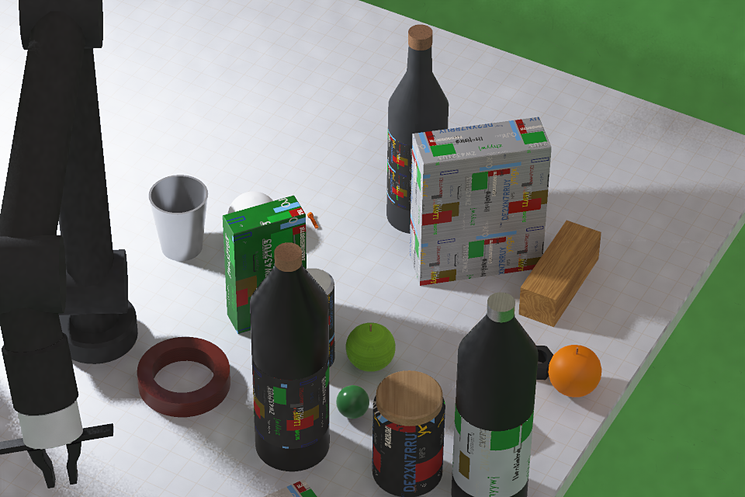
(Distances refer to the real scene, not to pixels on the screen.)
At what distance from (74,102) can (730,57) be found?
2.199 metres

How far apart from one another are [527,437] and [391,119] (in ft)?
1.678

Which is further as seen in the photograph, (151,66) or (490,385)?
(151,66)

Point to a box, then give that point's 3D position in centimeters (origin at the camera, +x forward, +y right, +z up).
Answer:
[479, 199], at (289.6, 13.1, 6.0)

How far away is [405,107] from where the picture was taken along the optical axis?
2917 millimetres

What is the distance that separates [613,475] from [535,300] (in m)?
0.818

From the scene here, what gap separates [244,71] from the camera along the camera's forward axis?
3287 millimetres

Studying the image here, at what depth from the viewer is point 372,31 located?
335.6cm

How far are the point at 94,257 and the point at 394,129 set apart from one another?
1.397 ft

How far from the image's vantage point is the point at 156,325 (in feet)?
9.586

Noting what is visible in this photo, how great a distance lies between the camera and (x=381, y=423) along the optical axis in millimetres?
2649

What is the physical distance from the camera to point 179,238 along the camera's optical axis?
9.748 ft

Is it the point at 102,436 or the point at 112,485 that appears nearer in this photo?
the point at 102,436

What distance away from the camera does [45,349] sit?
91.62 inches

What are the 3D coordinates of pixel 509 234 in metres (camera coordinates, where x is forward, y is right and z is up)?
(2.948, 0.172, 0.017)

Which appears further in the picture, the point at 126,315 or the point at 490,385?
the point at 126,315

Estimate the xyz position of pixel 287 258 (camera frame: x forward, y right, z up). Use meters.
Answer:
(2.559, -0.092, -0.011)

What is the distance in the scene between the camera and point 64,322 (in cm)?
287.5
